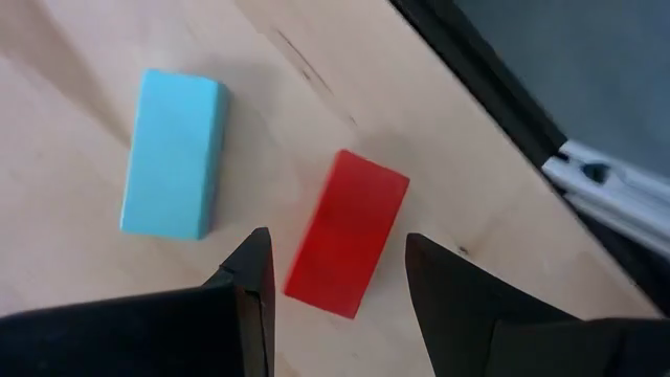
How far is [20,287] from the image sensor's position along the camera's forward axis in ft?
0.432

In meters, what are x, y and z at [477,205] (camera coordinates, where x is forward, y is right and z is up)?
(0.153, 0.064, -0.006)

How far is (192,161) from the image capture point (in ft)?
0.419

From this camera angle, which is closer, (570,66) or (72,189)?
(72,189)

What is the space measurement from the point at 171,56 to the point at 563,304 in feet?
0.680

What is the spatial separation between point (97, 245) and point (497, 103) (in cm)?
18.1

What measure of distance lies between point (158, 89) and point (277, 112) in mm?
45

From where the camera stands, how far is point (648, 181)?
15.7 centimetres

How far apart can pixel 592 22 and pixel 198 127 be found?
0.184m

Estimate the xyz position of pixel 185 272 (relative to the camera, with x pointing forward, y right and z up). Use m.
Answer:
(0.139, -0.062, -0.033)

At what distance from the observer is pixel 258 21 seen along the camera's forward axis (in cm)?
14.2

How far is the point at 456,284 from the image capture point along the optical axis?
7.1 centimetres

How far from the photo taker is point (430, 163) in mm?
150

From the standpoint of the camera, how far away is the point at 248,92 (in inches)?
5.58

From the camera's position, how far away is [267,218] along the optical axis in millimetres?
142

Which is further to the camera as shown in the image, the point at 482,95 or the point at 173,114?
the point at 482,95

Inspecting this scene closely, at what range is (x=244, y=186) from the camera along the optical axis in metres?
0.141

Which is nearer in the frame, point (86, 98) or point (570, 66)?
point (86, 98)

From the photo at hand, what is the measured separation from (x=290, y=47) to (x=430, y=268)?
109 mm

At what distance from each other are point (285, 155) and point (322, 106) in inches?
1.04

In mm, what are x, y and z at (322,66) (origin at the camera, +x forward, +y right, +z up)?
(145, -6, 54)
